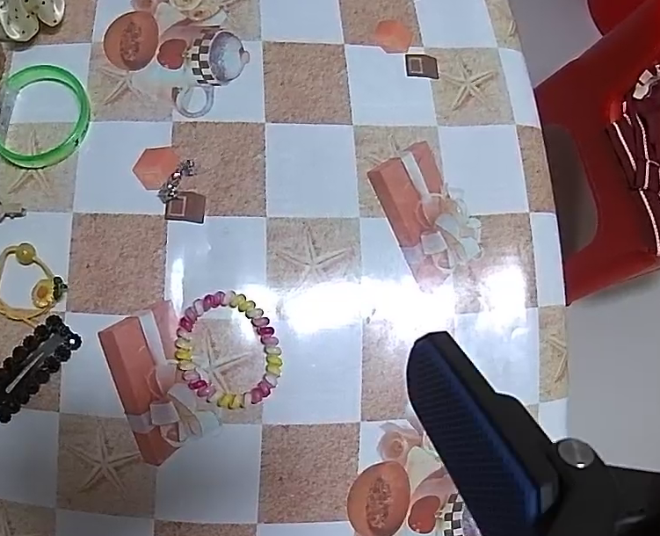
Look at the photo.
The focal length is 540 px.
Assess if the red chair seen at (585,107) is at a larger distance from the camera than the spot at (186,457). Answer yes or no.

yes

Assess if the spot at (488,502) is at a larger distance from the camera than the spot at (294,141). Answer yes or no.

no

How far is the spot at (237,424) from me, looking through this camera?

roughly 32.7 cm

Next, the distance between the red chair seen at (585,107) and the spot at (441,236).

roughly 60.0 cm

